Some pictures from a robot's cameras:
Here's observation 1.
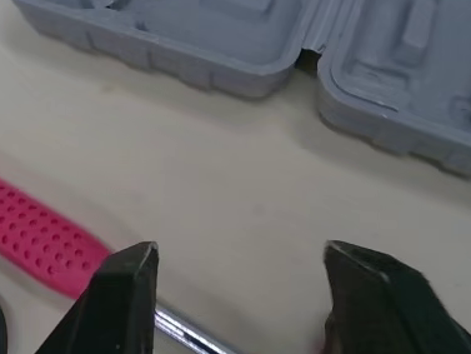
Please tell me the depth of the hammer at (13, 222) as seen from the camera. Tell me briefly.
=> Roughly 0.152 meters from the viewpoint.
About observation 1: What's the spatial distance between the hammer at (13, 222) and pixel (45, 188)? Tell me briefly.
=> Roughly 0.029 meters in a straight line.
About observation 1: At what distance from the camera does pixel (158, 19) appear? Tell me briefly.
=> 0.214 meters.
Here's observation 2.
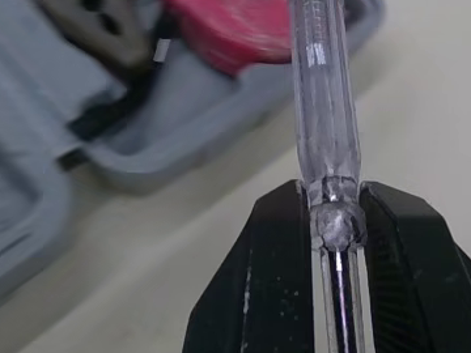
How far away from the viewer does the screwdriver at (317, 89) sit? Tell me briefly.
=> Roughly 0.107 meters.
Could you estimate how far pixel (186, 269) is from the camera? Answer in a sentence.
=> Its depth is about 0.143 meters.
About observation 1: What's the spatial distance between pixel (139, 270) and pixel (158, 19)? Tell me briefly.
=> Around 0.161 meters.
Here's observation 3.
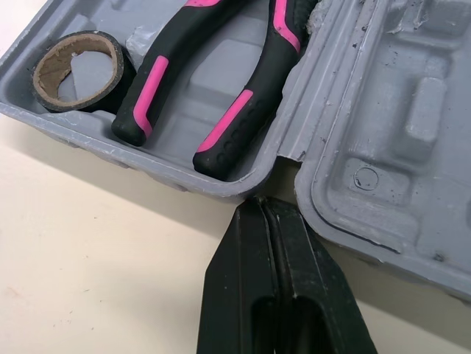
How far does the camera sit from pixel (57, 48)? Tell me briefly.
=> About 0.115 meters.
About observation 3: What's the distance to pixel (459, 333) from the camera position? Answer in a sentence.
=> The camera is 0.080 meters from pixel (459, 333).
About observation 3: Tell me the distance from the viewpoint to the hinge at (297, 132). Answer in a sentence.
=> It's roughly 0.083 meters from the lens.
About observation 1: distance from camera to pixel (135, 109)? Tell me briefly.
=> Close to 0.198 meters.
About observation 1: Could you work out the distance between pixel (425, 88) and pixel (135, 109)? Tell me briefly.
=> Looks like 0.115 meters.
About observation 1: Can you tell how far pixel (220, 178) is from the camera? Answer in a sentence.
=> Pixel (220, 178) sits about 0.185 meters away.
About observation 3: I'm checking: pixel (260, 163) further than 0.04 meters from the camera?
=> Yes.
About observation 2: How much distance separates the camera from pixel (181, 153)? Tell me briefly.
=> About 0.140 meters from the camera.
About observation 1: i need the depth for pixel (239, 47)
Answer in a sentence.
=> Its depth is about 0.207 meters.
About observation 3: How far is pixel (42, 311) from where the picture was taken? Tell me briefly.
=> Maybe 0.103 meters.
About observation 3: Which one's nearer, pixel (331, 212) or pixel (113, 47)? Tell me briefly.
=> Pixel (331, 212), it seems.
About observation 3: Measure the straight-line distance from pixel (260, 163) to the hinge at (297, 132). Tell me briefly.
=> Best guess: 0.014 meters.
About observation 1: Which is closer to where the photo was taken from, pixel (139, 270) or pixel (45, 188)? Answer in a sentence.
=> Pixel (139, 270) is the nearer one.
